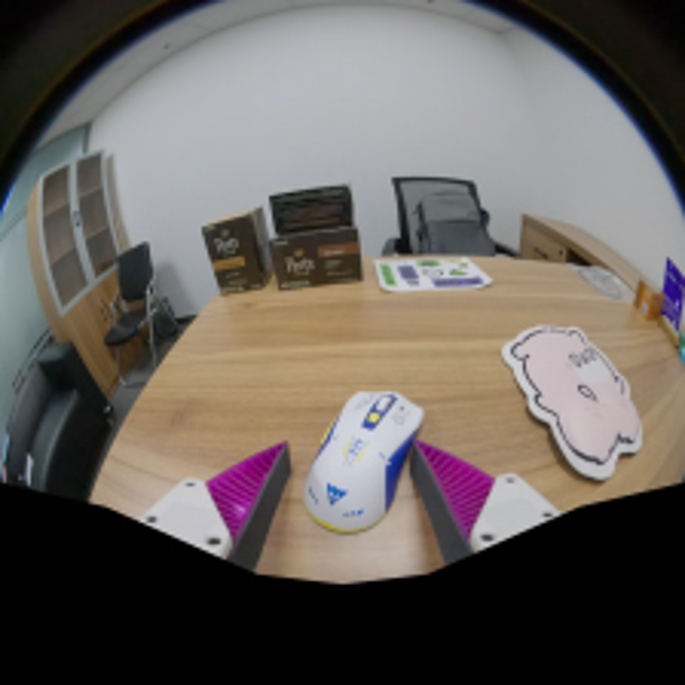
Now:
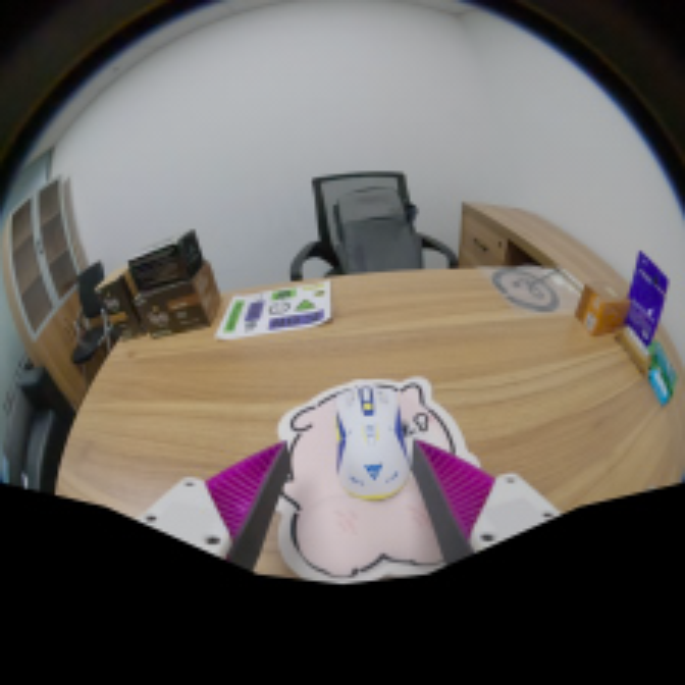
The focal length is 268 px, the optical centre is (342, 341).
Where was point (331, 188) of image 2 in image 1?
[410, 188]
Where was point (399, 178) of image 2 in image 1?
[469, 186]
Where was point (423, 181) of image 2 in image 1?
[484, 193]
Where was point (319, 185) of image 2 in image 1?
[398, 184]
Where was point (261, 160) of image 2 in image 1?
[333, 157]
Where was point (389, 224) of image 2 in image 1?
[467, 227]
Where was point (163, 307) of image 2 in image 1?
[310, 252]
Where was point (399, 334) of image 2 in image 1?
[544, 299]
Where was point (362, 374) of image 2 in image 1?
[538, 322]
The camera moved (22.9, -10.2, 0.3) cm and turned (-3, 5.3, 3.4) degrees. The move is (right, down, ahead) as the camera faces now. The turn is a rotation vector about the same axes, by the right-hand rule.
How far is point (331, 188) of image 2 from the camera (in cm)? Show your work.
Match in image 1: (410, 188)
Lens distortion: too large to triangulate
Depth by eye ≈ 107.9 cm
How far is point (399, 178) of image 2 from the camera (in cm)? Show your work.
Match in image 1: (469, 186)
Lens distortion: too large to triangulate
Depth by eye ≈ 108.4 cm
